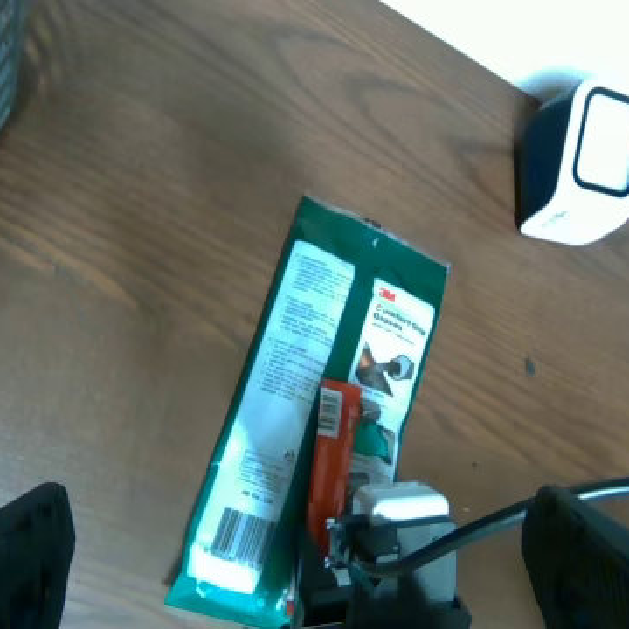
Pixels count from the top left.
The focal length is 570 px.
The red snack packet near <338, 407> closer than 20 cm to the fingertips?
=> no
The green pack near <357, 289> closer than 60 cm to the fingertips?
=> yes
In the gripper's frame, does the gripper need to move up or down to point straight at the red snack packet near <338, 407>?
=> down
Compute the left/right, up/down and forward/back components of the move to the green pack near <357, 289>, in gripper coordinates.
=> 4.7 cm right, then 10.1 cm down, then 32.9 cm forward
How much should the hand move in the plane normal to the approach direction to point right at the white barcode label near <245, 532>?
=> 3.2 cm left, then 21.5 cm down
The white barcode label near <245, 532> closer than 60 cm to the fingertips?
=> yes
